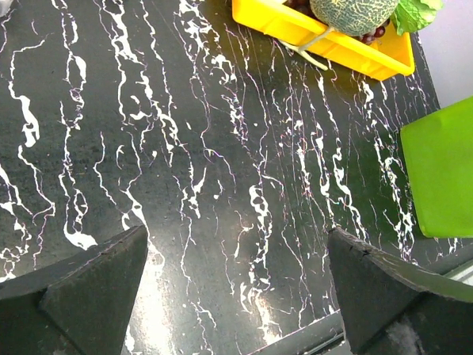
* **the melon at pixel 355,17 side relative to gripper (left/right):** right
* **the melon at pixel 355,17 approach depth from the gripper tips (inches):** 14
